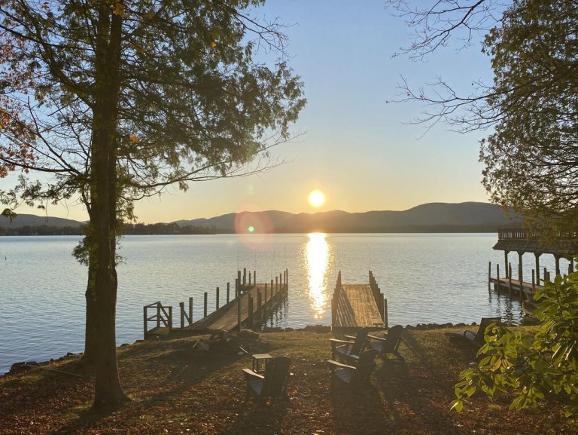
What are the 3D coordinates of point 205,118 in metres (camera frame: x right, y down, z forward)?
(-1.56, -1.84, 8.69)

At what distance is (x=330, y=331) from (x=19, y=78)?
14.5m

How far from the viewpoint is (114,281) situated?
9.39m

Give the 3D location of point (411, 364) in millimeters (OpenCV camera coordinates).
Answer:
(2820, 3387, 10755)

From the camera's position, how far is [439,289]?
43853 mm

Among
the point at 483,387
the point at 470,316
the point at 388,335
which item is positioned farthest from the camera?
the point at 470,316

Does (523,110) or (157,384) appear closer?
(523,110)

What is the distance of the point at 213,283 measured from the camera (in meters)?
50.6

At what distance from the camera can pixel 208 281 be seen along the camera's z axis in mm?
52734

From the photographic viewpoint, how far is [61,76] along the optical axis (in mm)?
6877

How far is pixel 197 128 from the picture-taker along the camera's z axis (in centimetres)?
865

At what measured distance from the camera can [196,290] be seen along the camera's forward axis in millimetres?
44424

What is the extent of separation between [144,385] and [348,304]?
55.8 ft

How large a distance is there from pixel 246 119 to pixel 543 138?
5.98 m

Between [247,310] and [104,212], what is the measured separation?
1952 cm

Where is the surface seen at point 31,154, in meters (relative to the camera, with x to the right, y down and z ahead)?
(-4.39, -1.06, 7.89)

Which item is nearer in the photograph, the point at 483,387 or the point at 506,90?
the point at 483,387

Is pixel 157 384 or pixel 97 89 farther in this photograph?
pixel 157 384

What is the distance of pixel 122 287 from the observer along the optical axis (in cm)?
4567

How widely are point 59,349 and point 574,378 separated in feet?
78.8

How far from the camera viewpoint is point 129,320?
95.5 feet

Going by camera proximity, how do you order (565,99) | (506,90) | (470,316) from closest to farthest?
(506,90), (565,99), (470,316)

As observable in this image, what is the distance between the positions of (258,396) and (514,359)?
520 cm
